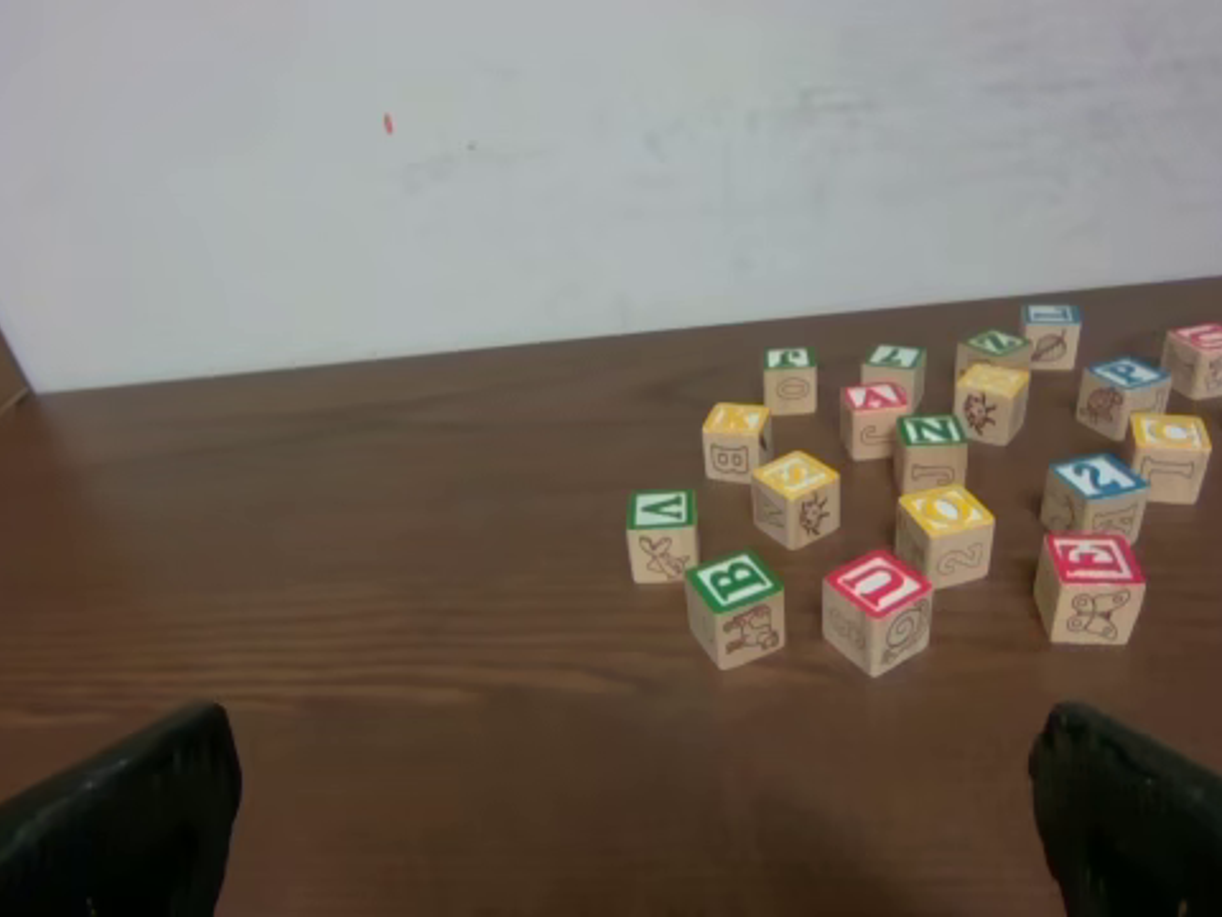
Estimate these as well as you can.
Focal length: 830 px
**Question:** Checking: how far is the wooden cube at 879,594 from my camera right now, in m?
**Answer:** about 0.306 meters

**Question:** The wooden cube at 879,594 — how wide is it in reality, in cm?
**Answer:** about 4.5 centimeters

